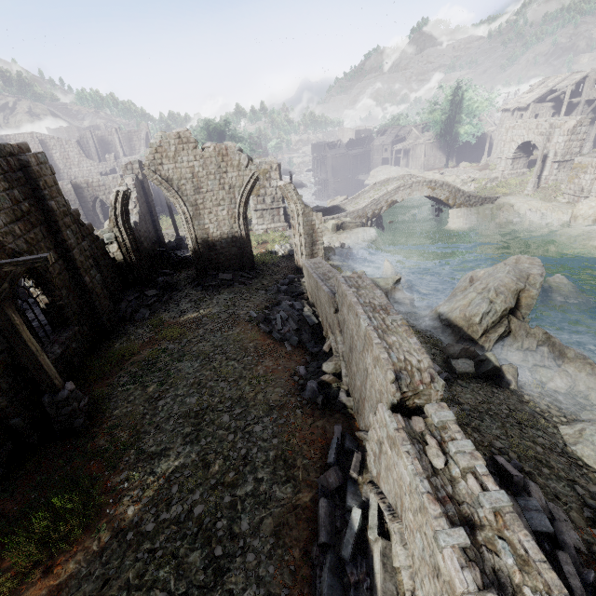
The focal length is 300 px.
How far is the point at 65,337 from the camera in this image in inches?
406

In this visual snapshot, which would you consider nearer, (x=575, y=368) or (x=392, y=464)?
(x=392, y=464)

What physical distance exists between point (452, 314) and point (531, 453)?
23.3ft

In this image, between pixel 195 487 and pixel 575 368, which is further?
pixel 575 368

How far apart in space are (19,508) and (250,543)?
514 centimetres

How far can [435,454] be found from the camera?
3676mm

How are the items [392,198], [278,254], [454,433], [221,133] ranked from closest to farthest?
[454,433], [278,254], [392,198], [221,133]

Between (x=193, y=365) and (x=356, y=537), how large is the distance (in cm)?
714

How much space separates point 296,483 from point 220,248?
1334 cm

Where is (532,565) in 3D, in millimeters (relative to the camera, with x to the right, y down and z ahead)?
(2163, 2472, 2752)

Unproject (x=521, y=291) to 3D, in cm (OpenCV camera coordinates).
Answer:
(963, -30, 1281)

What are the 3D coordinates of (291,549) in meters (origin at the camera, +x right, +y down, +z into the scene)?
(-0.10, 4.23, 5.00)

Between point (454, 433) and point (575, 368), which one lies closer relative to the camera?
point (454, 433)

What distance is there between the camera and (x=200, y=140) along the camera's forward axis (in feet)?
167

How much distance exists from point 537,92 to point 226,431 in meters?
56.3

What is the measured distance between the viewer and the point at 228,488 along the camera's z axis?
609 centimetres

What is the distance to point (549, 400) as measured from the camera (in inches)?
366

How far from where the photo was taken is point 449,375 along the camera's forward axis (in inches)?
370

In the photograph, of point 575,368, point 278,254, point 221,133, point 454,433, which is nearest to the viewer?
point 454,433

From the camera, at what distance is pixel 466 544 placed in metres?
2.81

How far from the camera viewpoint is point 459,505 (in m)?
3.27

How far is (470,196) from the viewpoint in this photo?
105 ft

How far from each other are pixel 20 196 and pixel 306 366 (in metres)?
10.4
